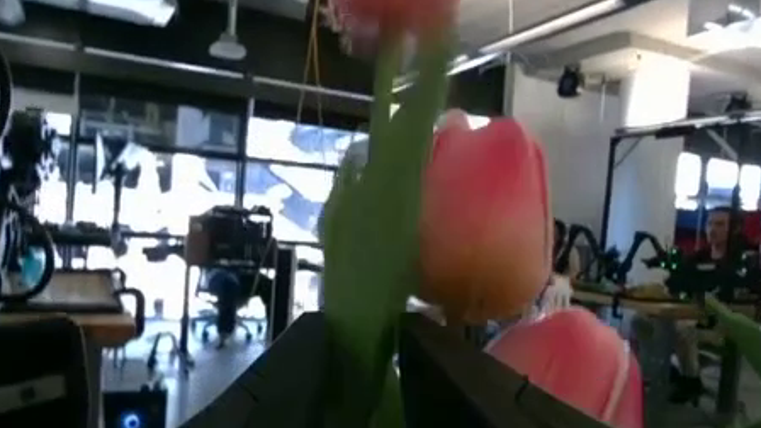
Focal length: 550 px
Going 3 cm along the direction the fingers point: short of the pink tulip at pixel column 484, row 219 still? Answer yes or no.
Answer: No.
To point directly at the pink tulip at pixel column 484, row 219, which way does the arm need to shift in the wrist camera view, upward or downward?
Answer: up
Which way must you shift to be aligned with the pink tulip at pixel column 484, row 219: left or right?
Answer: right
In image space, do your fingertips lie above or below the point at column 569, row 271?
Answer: Below.
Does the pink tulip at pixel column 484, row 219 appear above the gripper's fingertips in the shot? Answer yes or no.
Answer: Yes.
